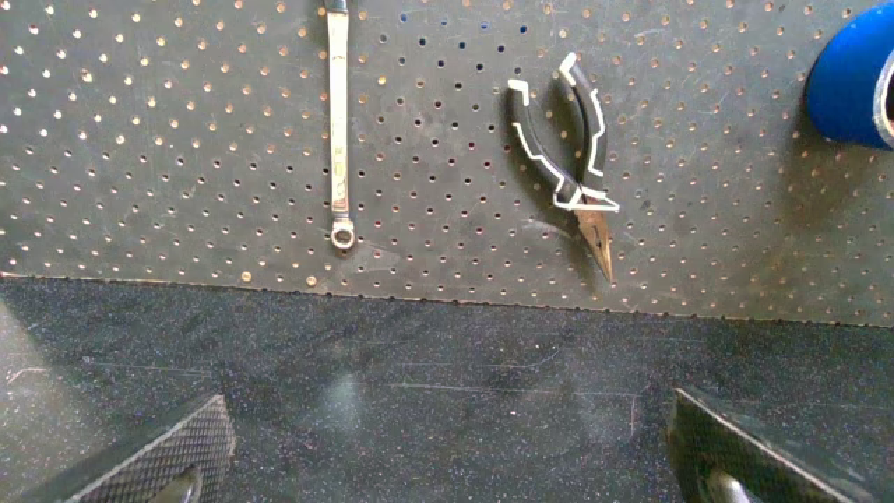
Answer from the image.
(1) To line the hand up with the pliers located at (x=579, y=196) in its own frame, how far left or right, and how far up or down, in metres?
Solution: To center the pliers located at (x=579, y=196) on the tool axis, the gripper moves 0.096 m to the right and 0.036 m down.
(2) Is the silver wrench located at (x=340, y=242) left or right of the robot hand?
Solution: That's left.
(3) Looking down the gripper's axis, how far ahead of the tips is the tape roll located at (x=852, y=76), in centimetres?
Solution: 24.3 cm.
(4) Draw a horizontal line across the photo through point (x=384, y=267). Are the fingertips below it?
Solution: Yes.
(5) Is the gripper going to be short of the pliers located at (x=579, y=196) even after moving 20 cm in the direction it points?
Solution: Yes.
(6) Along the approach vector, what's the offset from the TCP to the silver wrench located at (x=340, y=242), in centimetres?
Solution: 25.1 cm forward.
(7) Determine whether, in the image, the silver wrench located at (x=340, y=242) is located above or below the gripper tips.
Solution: The silver wrench located at (x=340, y=242) appears above the gripper tips in the image.
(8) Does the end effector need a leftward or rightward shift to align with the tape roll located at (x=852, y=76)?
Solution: I'd say right.
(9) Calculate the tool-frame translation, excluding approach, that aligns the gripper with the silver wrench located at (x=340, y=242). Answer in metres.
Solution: Move 0.085 m to the left and 0.076 m down.
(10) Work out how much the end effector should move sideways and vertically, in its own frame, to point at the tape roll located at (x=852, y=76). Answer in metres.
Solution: To line the gripper up with the tape roll located at (x=852, y=76) in its own frame, it should move 0.257 m to the right and 0.049 m up.
